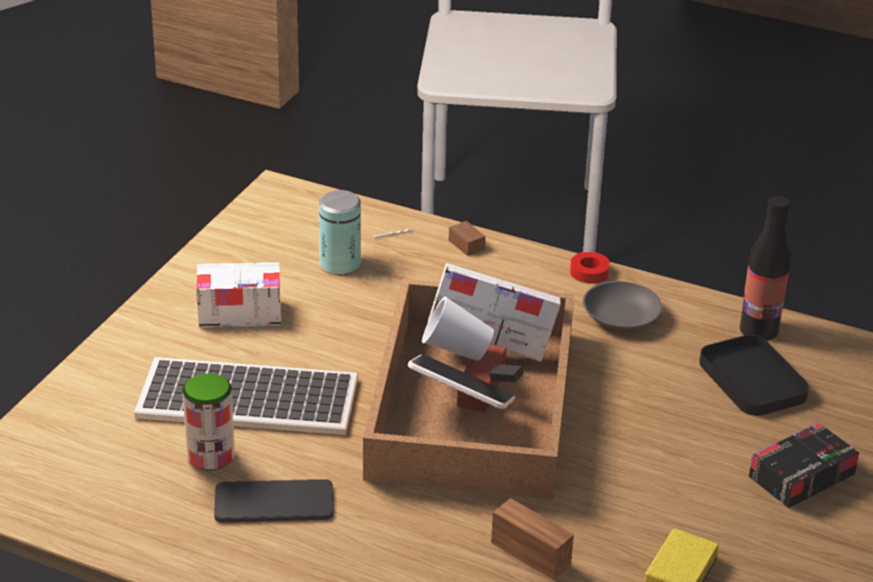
Let me know the depth of the can near [339, 232]. (in meters) Round it. Reply in plain English. The depth is 2.8 metres.
Say the depth of the phone near [274, 500]. (in meters) Round it. Reply in plain English. The depth is 2.4 metres.
Can you tell how far the surface at [121, 77] is from the camera in meters? Round it. Reply in plain English. 5.0 metres or so.
Determine whether the surface at [85, 189] is positioned at a distance of less than 2.3 metres from the camera. Write 1 for yes and 0 for no. 0
What depth would a depth sensor at the camera report for the box near [238, 295] in meters? Round it. Reply in plain English. Its depth is about 2.7 metres.
